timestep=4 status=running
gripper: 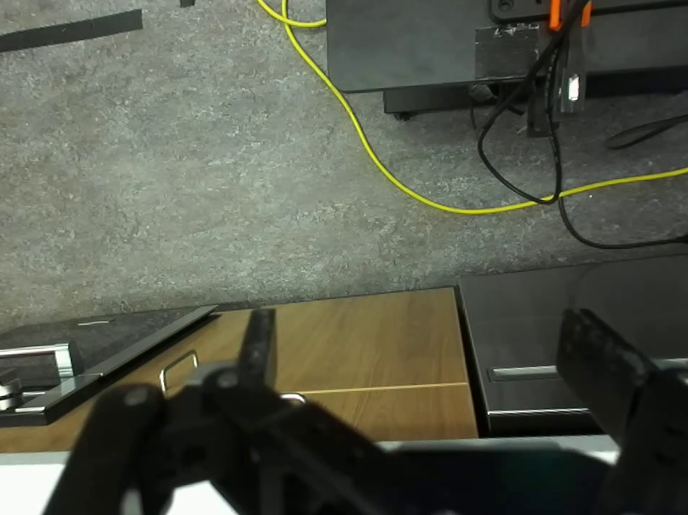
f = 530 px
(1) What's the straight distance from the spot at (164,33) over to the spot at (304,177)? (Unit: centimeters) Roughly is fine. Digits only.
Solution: 52
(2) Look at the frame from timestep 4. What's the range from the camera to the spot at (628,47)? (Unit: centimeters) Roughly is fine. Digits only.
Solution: 49
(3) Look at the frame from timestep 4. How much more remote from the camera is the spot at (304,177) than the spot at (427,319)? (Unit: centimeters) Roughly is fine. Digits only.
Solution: 38
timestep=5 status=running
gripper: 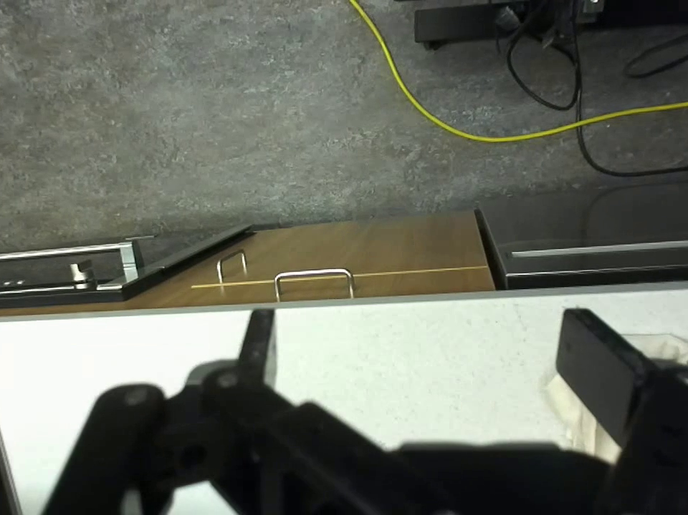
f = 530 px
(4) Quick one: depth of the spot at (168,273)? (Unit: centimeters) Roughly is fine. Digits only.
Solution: 92
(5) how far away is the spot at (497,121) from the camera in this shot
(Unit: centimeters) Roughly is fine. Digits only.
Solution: 133
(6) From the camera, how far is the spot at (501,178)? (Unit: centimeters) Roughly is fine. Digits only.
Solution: 135
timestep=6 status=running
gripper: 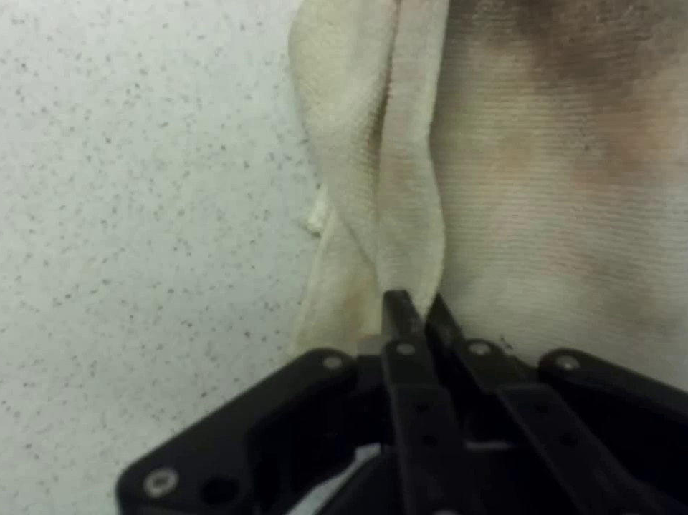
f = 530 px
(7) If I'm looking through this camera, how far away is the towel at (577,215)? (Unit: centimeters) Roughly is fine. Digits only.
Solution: 16
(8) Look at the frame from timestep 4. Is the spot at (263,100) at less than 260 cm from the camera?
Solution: yes
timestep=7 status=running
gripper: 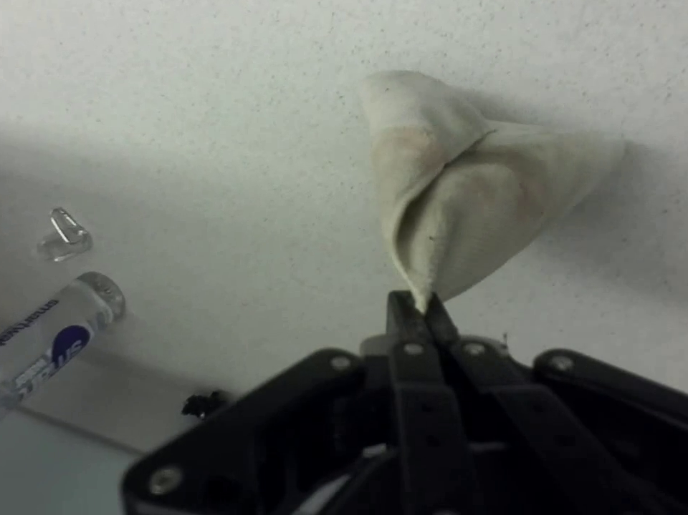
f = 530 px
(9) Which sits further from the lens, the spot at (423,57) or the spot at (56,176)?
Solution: spot at (56,176)
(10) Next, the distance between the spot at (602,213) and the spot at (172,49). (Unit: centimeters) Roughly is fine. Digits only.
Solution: 41
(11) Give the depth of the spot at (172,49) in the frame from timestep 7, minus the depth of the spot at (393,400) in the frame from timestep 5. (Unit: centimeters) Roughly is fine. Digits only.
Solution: -10
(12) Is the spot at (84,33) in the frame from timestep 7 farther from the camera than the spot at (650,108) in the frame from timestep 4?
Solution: no
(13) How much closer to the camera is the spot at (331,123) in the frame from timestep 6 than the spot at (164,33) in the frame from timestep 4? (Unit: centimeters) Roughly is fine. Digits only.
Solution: 117
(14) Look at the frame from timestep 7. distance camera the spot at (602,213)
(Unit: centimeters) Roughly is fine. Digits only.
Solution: 44
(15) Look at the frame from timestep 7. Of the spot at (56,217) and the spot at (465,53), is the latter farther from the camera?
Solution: no
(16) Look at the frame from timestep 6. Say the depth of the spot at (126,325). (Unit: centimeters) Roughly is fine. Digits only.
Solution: 19
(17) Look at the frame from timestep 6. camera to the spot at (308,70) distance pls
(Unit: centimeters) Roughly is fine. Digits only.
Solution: 16
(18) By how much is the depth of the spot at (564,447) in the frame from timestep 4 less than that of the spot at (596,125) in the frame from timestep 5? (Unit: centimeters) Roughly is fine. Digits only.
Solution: 86
